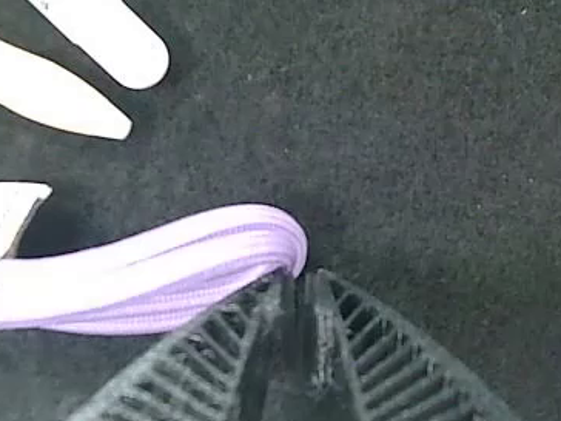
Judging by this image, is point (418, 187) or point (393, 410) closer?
point (393, 410)

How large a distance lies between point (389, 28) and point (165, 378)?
0.281 feet

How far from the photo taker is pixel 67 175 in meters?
0.148

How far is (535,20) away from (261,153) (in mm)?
65

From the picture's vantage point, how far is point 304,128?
14.6 cm

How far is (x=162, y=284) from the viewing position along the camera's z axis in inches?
5.07

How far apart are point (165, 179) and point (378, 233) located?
0.045 m

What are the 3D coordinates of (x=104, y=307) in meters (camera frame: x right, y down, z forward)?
(-0.032, 0.018, 0.130)

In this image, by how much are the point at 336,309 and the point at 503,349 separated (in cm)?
4.4

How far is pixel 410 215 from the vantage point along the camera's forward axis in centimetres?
14.4

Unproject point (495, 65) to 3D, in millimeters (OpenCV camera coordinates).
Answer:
(45, -31, 144)

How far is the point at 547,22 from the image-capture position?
0.474 feet

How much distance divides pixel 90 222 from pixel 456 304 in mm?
77

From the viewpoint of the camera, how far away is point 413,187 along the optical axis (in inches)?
5.67

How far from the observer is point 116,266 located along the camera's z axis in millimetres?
130

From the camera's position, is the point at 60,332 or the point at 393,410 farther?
the point at 60,332

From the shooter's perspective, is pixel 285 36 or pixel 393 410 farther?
pixel 285 36

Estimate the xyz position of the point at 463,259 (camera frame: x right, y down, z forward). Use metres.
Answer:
(0.038, 0.010, 0.143)

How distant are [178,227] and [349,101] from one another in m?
0.045

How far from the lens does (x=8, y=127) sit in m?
0.149

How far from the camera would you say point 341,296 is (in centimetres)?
12.4
